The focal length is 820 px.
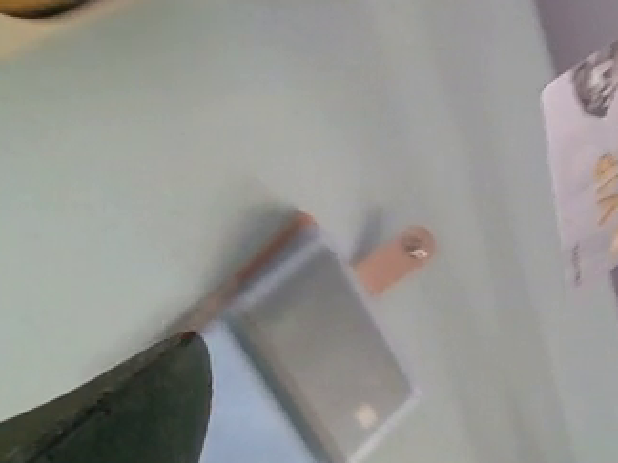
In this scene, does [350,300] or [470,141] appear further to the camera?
[470,141]

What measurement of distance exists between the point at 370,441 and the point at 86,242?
0.503 feet

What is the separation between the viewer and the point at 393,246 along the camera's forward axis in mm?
429

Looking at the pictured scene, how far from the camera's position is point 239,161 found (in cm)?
38.1

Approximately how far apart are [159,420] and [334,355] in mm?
240

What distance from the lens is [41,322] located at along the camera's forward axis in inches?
11.52

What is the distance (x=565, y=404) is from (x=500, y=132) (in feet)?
0.690

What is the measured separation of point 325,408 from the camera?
0.361 metres

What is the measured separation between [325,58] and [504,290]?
20.9 cm

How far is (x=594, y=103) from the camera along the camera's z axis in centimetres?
22.7

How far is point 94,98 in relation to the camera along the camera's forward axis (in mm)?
330

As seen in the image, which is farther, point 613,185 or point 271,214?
point 271,214

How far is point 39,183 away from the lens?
0.997 feet

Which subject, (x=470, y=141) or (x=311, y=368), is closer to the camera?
(x=311, y=368)

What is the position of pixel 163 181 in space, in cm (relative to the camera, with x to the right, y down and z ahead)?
(-5.6, -2.0, 34.6)

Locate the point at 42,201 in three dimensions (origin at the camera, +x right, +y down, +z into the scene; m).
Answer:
(-0.089, -0.010, 0.303)

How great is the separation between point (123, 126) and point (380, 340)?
14.5 centimetres

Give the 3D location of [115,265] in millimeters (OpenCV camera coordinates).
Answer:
(-69, 13, 319)

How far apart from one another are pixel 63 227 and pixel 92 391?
199mm

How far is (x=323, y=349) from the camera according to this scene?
1.186 ft

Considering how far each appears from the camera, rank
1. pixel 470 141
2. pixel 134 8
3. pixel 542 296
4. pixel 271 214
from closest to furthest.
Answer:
pixel 134 8
pixel 271 214
pixel 470 141
pixel 542 296

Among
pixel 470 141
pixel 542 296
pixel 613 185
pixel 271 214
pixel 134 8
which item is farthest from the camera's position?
pixel 542 296

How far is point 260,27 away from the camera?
1.356ft
